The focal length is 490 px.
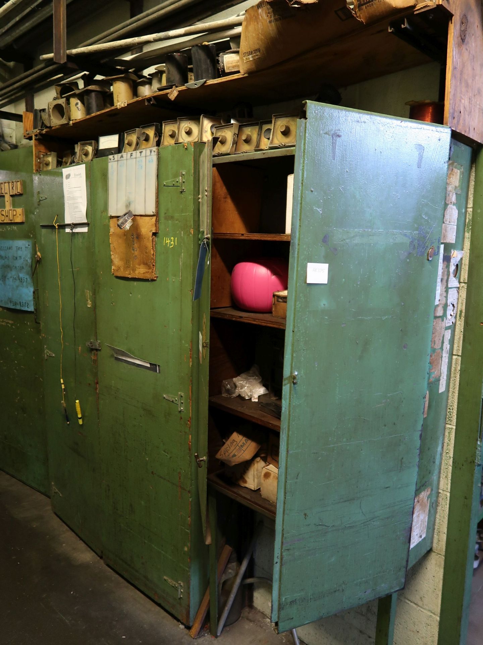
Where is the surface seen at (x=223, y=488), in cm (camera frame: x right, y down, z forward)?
(-7, 69, 202)

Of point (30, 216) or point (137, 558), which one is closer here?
point (137, 558)

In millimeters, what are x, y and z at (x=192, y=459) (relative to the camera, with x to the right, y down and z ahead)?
(-208, 580, 2080)

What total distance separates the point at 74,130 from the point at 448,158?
6.95 ft

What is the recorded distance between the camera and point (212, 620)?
7.29 feet

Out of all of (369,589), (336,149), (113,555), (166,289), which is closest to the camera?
(336,149)

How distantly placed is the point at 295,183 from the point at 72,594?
2.26 metres

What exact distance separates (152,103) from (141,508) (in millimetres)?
1876

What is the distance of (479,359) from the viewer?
1.81 metres

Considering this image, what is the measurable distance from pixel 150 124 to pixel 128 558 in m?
2.15

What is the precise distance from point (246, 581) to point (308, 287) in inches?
61.5

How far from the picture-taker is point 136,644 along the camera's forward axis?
7.07 ft

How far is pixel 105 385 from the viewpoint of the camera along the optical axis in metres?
2.47

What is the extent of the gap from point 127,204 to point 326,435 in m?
1.31

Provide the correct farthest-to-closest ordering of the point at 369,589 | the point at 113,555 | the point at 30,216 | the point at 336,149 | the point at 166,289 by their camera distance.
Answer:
1. the point at 30,216
2. the point at 113,555
3. the point at 166,289
4. the point at 369,589
5. the point at 336,149

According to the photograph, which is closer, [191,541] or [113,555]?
[191,541]

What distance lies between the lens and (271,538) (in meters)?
2.34

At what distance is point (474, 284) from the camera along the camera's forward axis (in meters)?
1.79

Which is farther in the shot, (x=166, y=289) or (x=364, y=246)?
(x=166, y=289)

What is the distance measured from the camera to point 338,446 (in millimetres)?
1573

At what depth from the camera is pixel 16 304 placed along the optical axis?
3242 millimetres

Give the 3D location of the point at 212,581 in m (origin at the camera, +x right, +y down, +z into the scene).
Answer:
(-0.13, 1.14, 2.17)

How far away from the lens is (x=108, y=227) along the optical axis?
2281 mm
